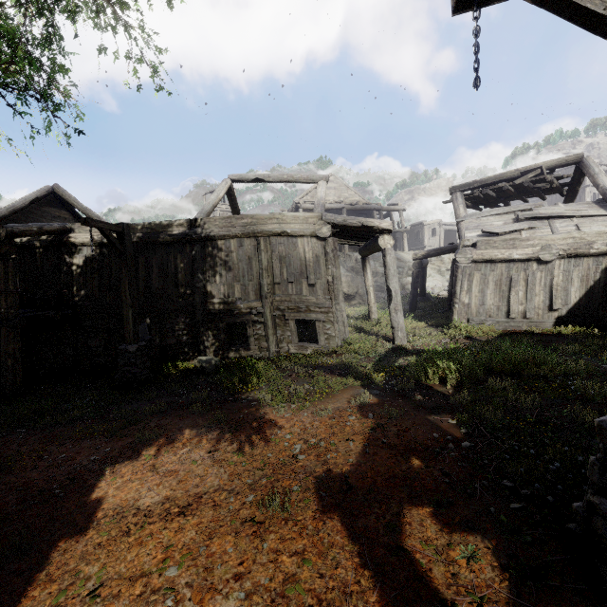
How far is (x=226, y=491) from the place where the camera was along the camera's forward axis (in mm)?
3900

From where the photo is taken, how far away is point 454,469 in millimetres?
3916

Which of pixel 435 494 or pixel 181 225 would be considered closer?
pixel 435 494

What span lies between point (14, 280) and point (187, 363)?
547 centimetres

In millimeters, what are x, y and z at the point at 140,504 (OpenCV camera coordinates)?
(-2076, 2560, 3873)

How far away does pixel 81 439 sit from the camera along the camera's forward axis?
232 inches

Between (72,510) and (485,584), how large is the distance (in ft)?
15.3

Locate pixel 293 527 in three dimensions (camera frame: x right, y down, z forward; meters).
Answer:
(-0.11, 2.40, 3.25)

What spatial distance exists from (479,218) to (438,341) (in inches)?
228

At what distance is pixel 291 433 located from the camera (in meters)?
5.20

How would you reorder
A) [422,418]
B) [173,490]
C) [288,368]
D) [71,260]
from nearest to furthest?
[173,490], [422,418], [288,368], [71,260]

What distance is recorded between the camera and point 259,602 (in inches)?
98.3

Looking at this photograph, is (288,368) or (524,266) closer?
(288,368)

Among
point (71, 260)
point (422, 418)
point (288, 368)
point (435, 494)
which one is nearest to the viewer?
point (435, 494)

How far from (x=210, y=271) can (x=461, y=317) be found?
9421 millimetres

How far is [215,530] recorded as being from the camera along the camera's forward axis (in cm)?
329

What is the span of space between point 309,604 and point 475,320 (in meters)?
11.2

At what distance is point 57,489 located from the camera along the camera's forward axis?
434cm

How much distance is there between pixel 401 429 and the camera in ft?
16.5

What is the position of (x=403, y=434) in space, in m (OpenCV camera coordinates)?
(1.60, 2.10, 4.86)

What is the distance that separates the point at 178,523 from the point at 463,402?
5.05m

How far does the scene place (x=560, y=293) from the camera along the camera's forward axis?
1017cm

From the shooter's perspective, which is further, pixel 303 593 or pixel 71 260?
pixel 71 260
